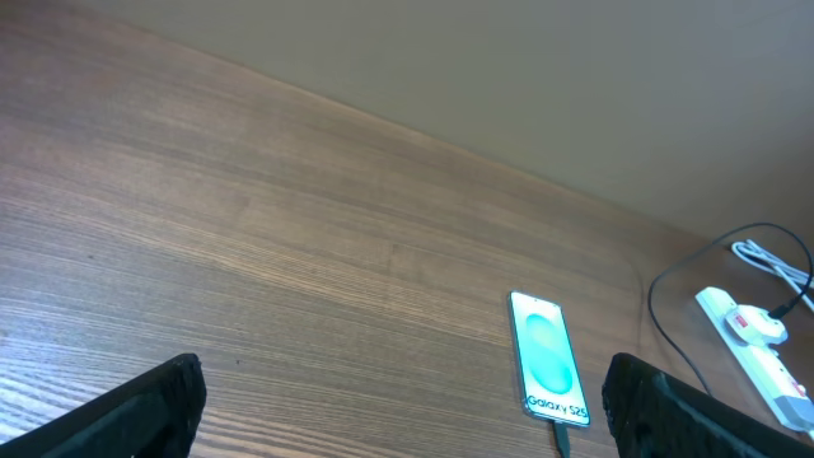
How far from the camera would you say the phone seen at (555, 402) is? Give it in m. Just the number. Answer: 0.388
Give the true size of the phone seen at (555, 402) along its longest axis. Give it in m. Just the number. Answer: 0.142
